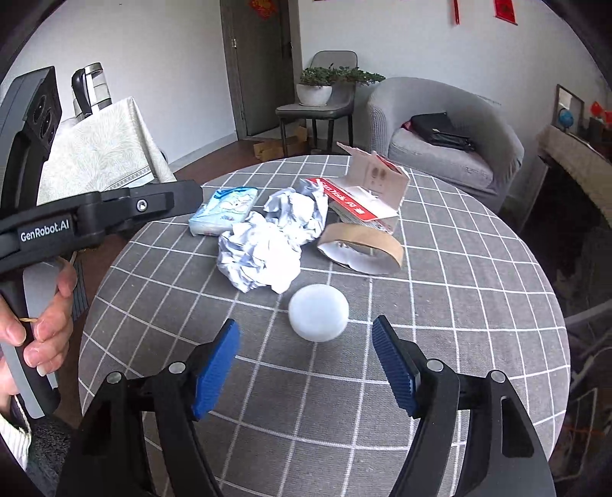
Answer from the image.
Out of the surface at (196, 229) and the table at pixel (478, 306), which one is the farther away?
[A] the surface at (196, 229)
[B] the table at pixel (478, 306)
A

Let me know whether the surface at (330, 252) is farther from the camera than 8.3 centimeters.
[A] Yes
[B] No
A

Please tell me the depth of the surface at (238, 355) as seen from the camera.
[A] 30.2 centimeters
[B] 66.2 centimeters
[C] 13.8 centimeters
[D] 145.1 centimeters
C

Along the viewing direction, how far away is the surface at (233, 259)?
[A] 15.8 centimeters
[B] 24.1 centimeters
A

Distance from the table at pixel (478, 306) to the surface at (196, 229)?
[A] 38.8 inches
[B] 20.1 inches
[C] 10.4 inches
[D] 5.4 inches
C

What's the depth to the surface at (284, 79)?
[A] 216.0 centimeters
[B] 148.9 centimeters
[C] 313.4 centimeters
A

